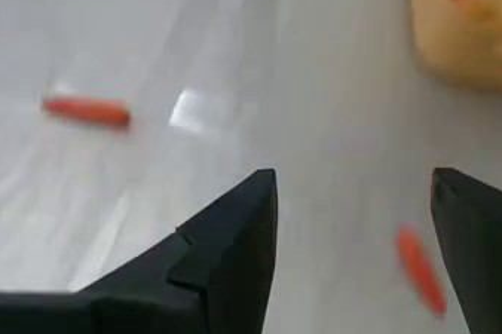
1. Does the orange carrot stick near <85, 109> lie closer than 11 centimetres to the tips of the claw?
no
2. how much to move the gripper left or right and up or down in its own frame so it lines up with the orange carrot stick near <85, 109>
left 15.4 centimetres, then down 4.7 centimetres
